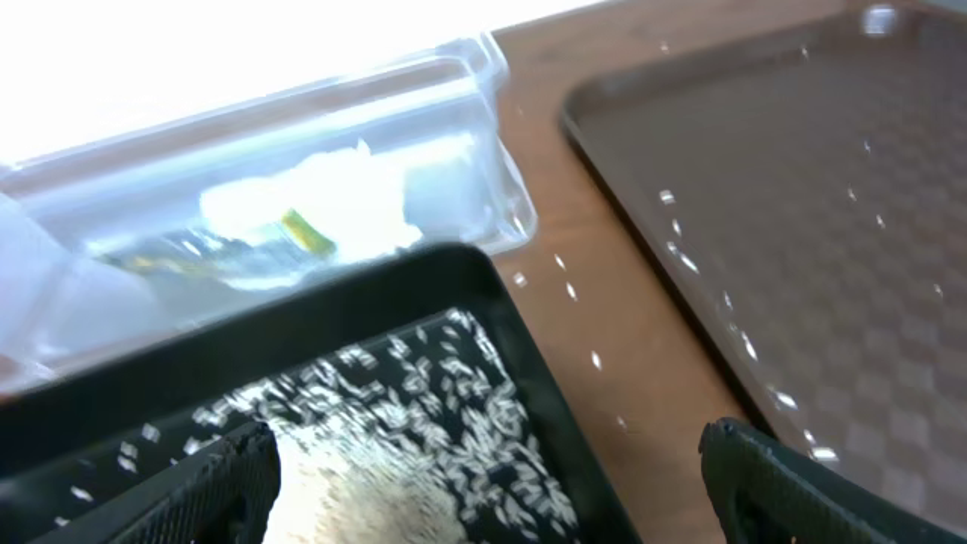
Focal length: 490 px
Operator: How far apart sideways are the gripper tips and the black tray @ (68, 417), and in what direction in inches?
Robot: 7.6 left
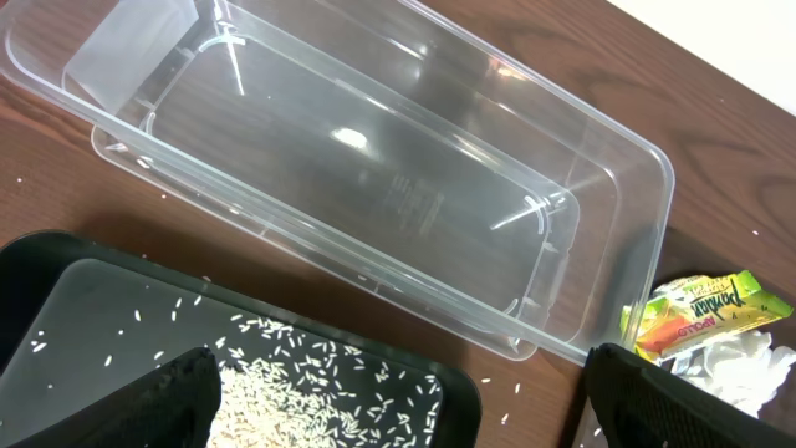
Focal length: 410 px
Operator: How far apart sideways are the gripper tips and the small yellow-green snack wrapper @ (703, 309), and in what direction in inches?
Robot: 9.5 right
